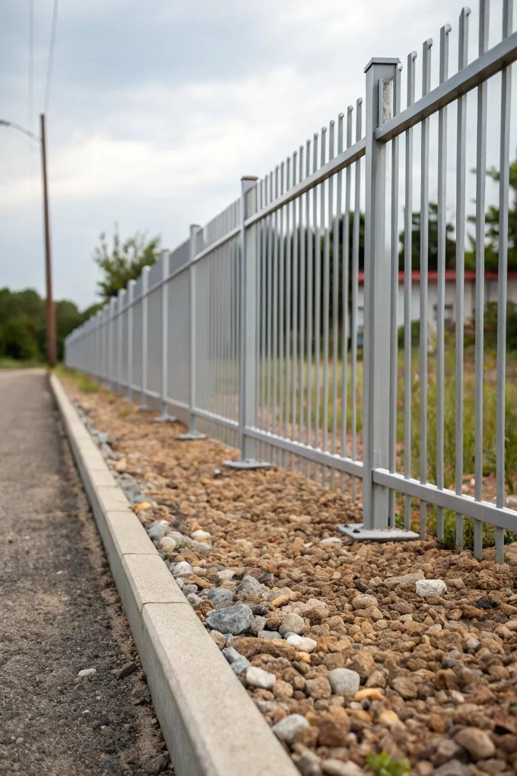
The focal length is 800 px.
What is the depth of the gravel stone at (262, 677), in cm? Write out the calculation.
Edges: (245, 674), (276, 682)
Real size: about 8.8 cm
Size in the image = sqrt((276 - 245)^2 + (682 - 674)^2) = 32 px
Depth = focal length * real size / size in the image = 800 * 8.8 / 32 = 220.0 cm
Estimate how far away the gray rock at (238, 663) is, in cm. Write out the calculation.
Edges: (224, 647), (245, 672)
Real size: about 9.5 cm
Size in the image = sqrt((245 - 224)^2 + (672 - 647)^2) = 33 px
Depth = focal length * real size / size in the image = 800 * 9.5 / 33 = 230.3 cm
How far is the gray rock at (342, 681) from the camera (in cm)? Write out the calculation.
Edges: (328, 680), (360, 680)
Real size: about 8.7 cm
Size in the image = 360 - 328 = 32 px
Depth = focal length * real size / size in the image = 800 * 8.7 / 32 = 217.5 cm
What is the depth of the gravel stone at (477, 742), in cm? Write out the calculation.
Edges: (462, 729), (491, 757)
Real size: about 8.8 cm
Size in the image = sqrt((491 - 462)^2 + (757 - 729)^2) = 40 px
Depth = focal length * real size / size in the image = 800 * 8.8 / 40 = 176.0 cm
